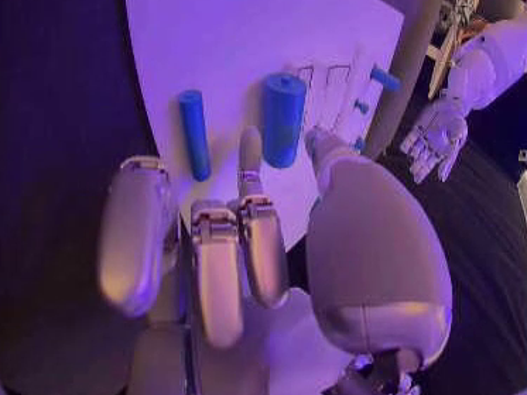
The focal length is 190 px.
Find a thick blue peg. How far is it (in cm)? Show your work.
Location: (284, 119)
Edges: (264, 119), (302, 121)
Apparent span = sqrt((302 - 264)**2 + (121 - 119)**2) = 38 px
True span ~ 2.9 cm
Distance from the camera = focal length * true span / apparent span = 190 * 2.9 / 38 = 14.5 cm
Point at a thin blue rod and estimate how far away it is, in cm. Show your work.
Location: (195, 136)
Edges: (189, 91), (200, 180)
Apparent span = sqrt((200 - 189)**2 + (180 - 91)**2) = 90 px
True span ~ 4.8 cm
Distance from the camera = focal length * true span / apparent span = 190 * 4.8 / 90 = 10.1 cm
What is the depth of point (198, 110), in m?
0.10
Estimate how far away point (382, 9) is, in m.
0.20
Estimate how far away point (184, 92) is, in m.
0.10
